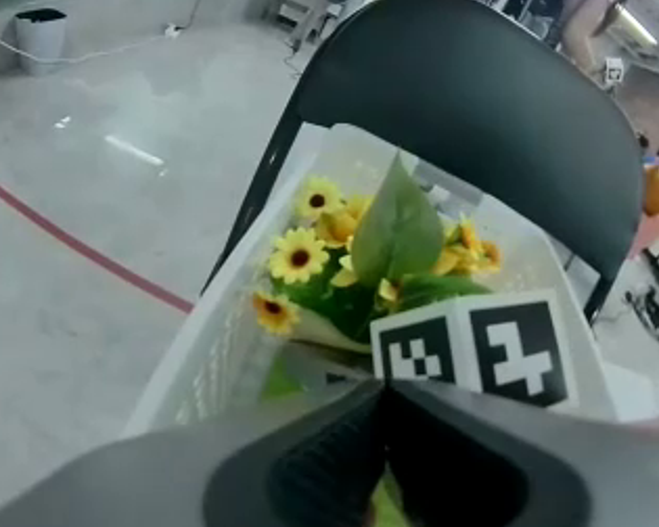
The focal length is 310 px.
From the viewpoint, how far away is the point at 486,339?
0.123m

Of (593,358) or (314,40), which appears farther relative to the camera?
(314,40)

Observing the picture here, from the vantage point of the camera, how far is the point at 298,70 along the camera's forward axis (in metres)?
2.245

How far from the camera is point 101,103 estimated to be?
44.76 inches

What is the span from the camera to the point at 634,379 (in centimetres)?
49.1

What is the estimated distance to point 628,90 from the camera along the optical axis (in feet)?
12.273

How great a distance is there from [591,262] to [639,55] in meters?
6.975

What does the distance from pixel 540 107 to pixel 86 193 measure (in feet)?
3.760

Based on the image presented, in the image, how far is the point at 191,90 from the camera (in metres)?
1.469

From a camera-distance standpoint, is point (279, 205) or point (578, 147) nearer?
point (279, 205)

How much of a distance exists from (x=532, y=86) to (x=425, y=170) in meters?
0.155

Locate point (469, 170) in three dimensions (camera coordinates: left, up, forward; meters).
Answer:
(-0.145, 0.096, 0.297)

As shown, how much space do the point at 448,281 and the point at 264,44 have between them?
3.048 metres

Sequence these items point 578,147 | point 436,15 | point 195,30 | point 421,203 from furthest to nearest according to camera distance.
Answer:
1. point 195,30
2. point 578,147
3. point 436,15
4. point 421,203

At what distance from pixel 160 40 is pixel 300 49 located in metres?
1.427

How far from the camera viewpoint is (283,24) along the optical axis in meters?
3.171

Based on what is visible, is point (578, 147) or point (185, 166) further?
point (185, 166)

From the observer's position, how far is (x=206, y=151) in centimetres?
119.8

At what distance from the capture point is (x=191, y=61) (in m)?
1.706

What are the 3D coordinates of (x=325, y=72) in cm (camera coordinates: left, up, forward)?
(0.8, 17.7, 26.2)

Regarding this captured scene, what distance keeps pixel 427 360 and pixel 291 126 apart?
24.0 centimetres

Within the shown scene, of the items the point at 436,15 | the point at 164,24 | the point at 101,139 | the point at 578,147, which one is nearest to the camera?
the point at 436,15

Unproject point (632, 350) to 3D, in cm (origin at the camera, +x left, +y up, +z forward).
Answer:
(-176.1, -58.7, 135.6)
